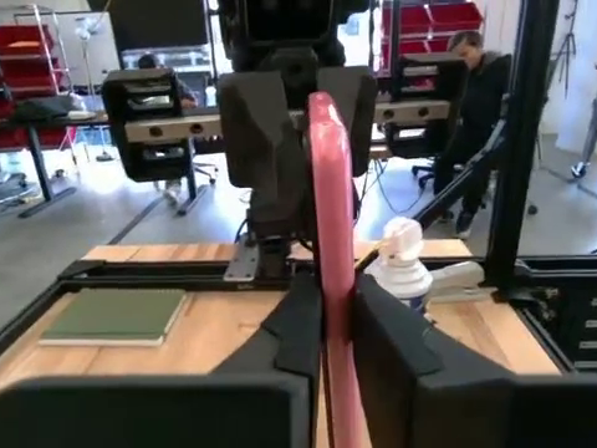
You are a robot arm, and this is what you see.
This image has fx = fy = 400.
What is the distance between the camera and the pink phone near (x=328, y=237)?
0.10 m

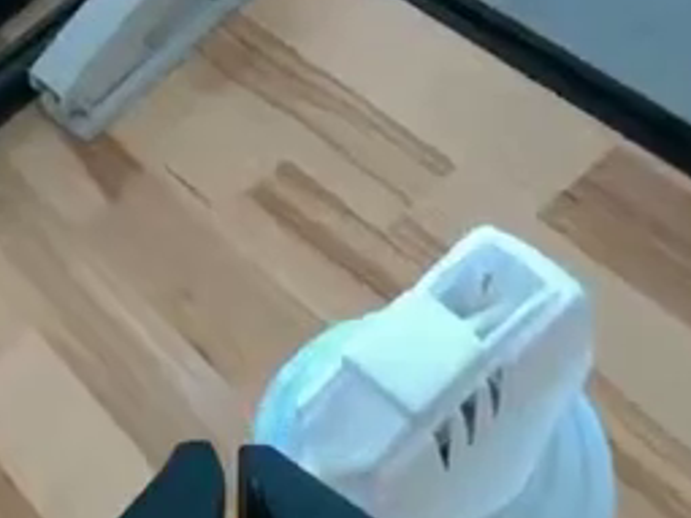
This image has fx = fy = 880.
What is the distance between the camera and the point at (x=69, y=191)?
0.39 m

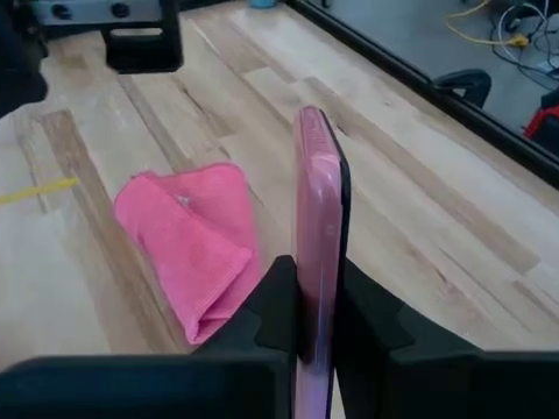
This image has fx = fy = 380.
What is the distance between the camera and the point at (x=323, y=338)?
0.08 m

